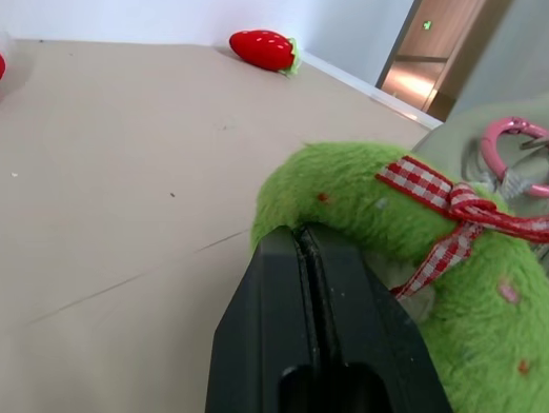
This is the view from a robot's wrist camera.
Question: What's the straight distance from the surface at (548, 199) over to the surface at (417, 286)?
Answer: 5.4 centimeters

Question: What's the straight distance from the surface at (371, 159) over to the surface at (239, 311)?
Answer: 4.5 centimeters

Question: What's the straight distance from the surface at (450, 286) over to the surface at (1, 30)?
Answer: 42.8 centimeters

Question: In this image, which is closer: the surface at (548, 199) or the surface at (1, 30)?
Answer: the surface at (548, 199)

